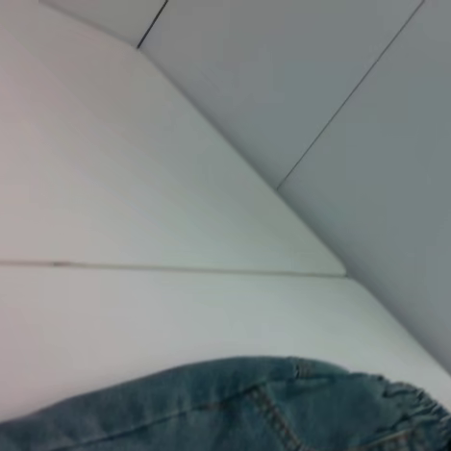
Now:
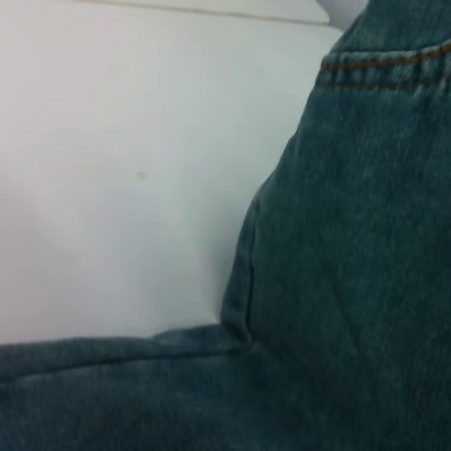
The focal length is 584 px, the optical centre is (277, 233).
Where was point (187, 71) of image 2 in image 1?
[262, 320]
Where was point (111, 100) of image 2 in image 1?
[222, 347]
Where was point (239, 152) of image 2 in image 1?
hidden
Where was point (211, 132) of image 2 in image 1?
hidden
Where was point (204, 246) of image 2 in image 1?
out of view
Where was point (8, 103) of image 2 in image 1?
[167, 352]
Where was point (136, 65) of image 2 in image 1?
[232, 317]
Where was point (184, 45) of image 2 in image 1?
[257, 298]
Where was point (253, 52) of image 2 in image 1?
[299, 301]
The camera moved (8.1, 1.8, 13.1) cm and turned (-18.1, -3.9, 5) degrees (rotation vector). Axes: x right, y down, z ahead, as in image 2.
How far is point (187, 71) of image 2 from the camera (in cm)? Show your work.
In image 1: (262, 320)
Lens distortion: small
With the camera's turn undone = (262, 320) rotated by (18.1, 3.9, -5) degrees = (302, 133)
Parallax in x = 302 - 187 = 115 px
Pixels from centre = 302 - 277 = 25 px
Depth = (focal length * move right - pixels from centre * move ahead) / parallax = (584 * 8.1 - 25 * 13.1) / 115 = (4730.4 - 327.5) / 115 = 4402.9 / 115 = 38.3 cm
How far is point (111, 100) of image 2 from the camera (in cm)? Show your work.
In image 1: (222, 347)
Lens distortion: small
With the camera's turn undone = (222, 347) rotated by (18.1, 3.9, -5) degrees = (265, 163)
Parallax in x = 265 - 111 = 154 px
Pixels from centre = 265 - 277 = -12 px
Depth = (focal length * move right - pixels from centre * move ahead) / parallax = (584 * 8.1 - (-12) * 13.1) / 154 = (4730.4 - (-157.2)) / 154 = 4887.6 / 154 = 31.7 cm
